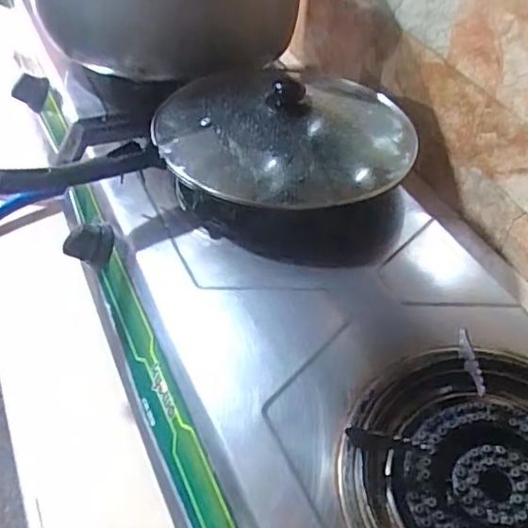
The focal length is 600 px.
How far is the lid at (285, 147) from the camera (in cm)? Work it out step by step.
Endpoints: (151, 139), (418, 139)
Real size ≈ 31.4 cm
Size in pixels = 418 - 151 = 267 px
Depth = focal length · real size / size in pixels = 600 · 31.4 / 267 = 70.6 cm
